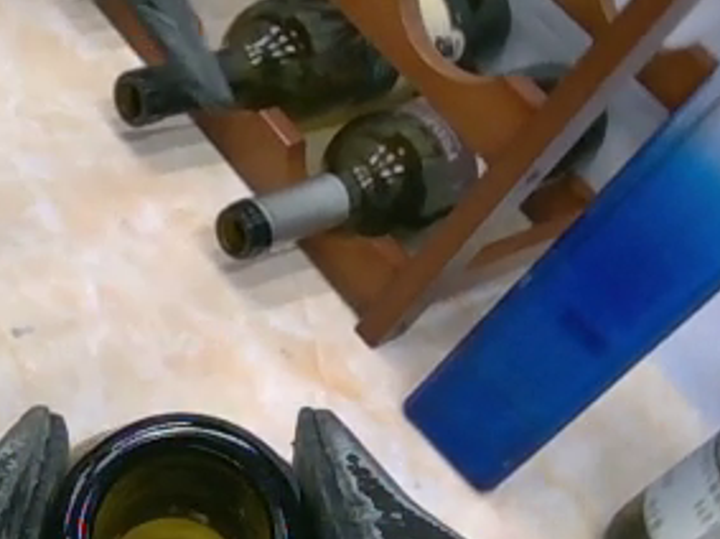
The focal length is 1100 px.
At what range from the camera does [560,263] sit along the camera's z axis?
0.485 meters

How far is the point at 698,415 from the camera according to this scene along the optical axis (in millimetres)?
693

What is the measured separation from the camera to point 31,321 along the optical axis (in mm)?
459

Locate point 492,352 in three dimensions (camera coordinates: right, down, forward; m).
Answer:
(0.059, 0.038, 0.516)

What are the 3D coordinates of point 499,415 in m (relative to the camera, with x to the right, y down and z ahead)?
(0.063, 0.068, 0.523)

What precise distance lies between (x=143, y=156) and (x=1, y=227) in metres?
0.109

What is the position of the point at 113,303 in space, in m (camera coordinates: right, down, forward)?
(-0.113, 0.016, 0.492)

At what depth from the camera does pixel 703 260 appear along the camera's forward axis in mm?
453

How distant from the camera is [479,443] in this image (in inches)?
20.97

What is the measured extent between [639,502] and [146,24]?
1.335 ft

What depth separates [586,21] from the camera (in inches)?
27.32

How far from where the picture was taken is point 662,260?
46.1 cm

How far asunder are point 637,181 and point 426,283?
0.123 m

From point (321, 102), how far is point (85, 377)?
0.795ft

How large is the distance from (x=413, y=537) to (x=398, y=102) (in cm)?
59.0

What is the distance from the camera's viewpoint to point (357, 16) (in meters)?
0.539

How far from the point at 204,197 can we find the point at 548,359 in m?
0.199

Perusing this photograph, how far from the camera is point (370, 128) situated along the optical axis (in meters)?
0.591
